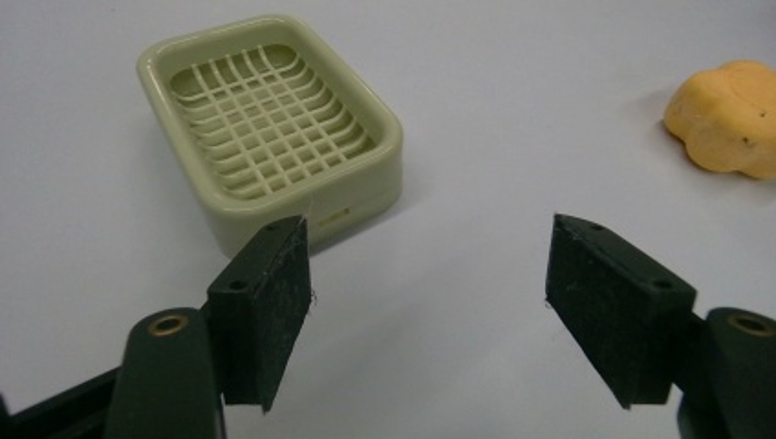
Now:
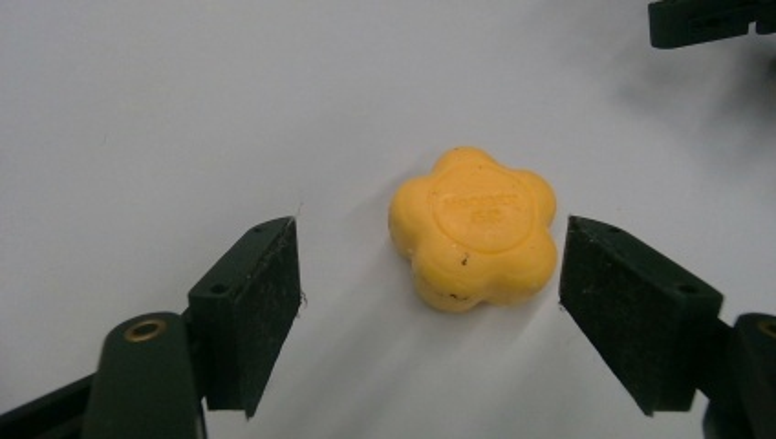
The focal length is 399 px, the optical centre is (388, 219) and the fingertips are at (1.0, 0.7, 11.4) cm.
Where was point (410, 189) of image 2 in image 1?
[708, 73]
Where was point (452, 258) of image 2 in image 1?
[751, 112]
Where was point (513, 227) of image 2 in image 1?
out of view
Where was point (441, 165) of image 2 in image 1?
[728, 67]
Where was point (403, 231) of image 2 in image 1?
[700, 99]
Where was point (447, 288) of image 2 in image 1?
[742, 132]
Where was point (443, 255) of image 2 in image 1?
[742, 109]
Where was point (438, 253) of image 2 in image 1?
[737, 108]
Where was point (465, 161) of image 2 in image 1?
[751, 65]
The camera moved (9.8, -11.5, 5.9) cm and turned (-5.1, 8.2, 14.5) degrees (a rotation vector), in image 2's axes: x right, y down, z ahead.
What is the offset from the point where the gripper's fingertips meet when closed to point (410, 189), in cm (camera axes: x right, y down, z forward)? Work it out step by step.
Match in image 1: (708, 73)
Lens distortion: small
Without the rotation = (708, 73) rotated by (5.1, -8.2, -14.5) degrees = (588, -19)
Shift in y = -19 - 189 = -208 px
Pixels from centre = -19 - 219 = -238 px
Depth = (focal length * move down - pixels from centre * move ahead) / shift = (399 * (-11.5) - (-238) * 5.9) / (-208) = (-4588.5 - (-1404.2)) / (-208) = -3184.3 / (-208) = 15.3 cm
Right of the camera = (x - centre x) * depth / focal length = (410 - 388) * 15.3 / 399 = 0.8 cm
Down from the camera = (y - centre y) * depth / focal length = (189 - 219) * 15.3 / 399 = -1.2 cm
From the fingertips = (right, down, depth) - fingertips = (0.8, -1.2, 15.3) - (1.0, 0.7, 11.4) = (-0.2, -1.9, 3.9) cm
Would closing now pinch that exact spot? no
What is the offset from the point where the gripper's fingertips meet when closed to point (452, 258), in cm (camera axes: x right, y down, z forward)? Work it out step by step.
Match in image 1: (751, 112)
Lens distortion: small
Without the rotation = (751, 112) rotated by (5.1, -8.2, -14.5) degrees = (631, 11)
Shift in y = 11 - 258 = -247 px
Pixels from centre = 11 - 219 = -208 px
Depth = (focal length * move down - pixels from centre * move ahead) / shift = (399 * (-11.5) - (-208) * 5.9) / (-247) = (-4588.5 - (-1227.2)) / (-247) = -3361.3 / (-247) = 13.6 cm
Right of the camera = (x - centre x) * depth / focal length = (452 - 388) * 13.6 / 399 = 2.2 cm
Down from the camera = (y - centre y) * depth / focal length = (258 - 219) * 13.6 / 399 = 1.3 cm
From the fingertips = (right, down, depth) - fingertips = (2.2, 1.3, 13.6) - (1.0, 0.7, 11.4) = (1.2, 0.6, 2.2) cm
Would closing now pinch that exact spot? no
